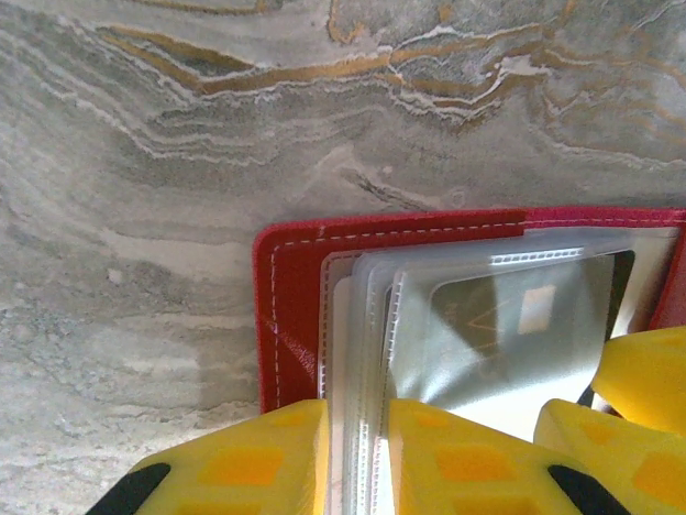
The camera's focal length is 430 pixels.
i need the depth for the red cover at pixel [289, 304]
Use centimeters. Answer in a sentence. The red cover at pixel [289, 304] has a depth from the camera of 8.3 cm.
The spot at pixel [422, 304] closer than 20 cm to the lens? yes
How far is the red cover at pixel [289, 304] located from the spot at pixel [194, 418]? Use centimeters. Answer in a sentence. From the red cover at pixel [289, 304] to the spot at pixel [194, 418] it is 3.6 cm.
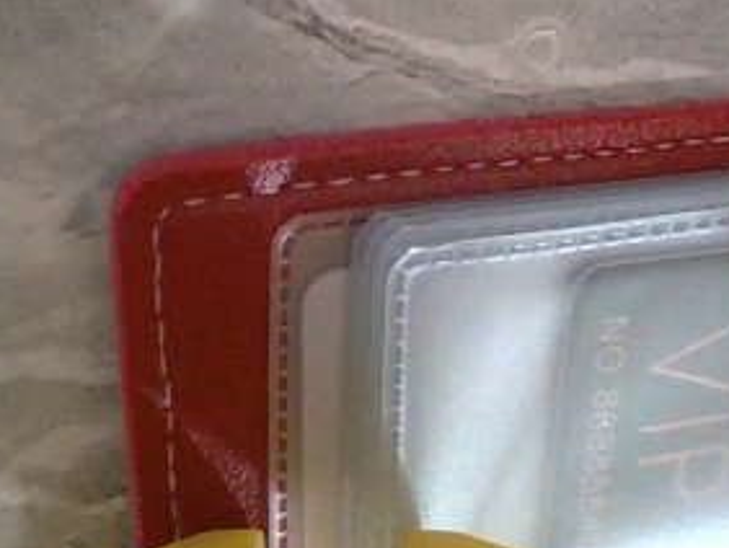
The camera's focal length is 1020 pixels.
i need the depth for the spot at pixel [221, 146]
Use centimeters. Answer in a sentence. The spot at pixel [221, 146] has a depth from the camera of 7.9 cm.
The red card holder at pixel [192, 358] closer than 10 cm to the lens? yes
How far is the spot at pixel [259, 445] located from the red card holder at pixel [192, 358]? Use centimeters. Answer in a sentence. From the spot at pixel [259, 445] to the red card holder at pixel [192, 358] it is 1.1 cm.
